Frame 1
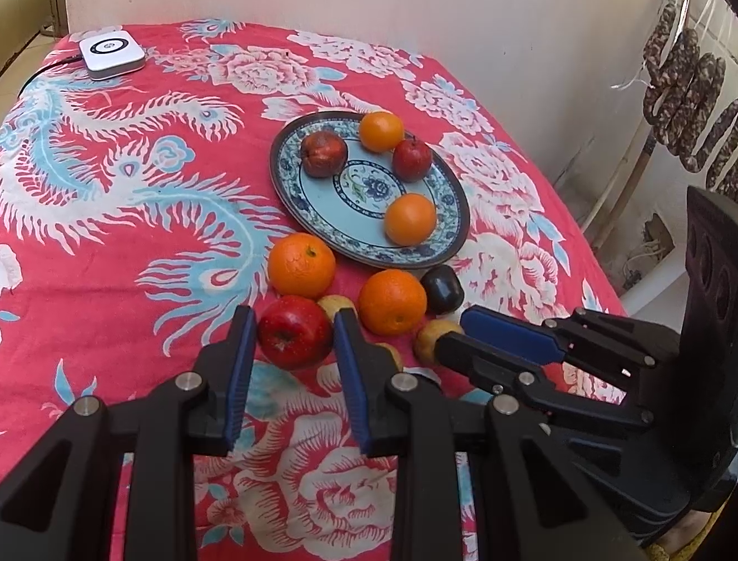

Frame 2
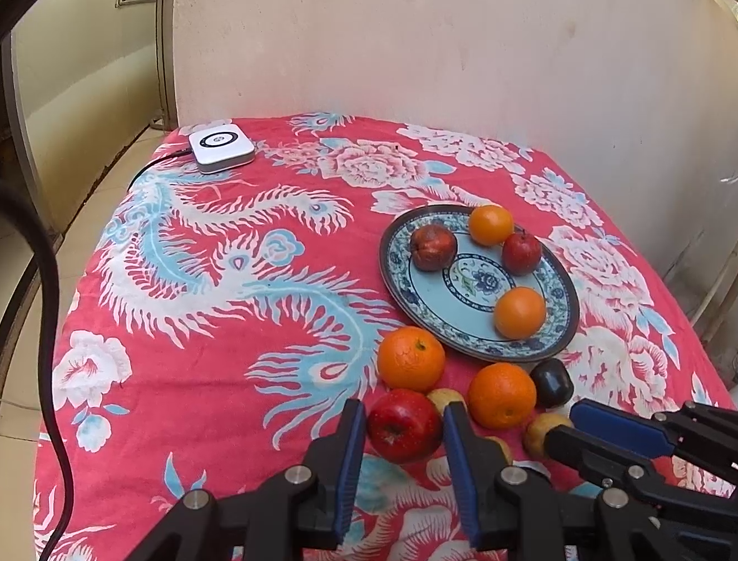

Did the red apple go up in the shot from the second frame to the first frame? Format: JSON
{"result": "yes"}
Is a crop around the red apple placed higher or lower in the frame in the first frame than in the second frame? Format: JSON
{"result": "higher"}
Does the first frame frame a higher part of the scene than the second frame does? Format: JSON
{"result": "no"}
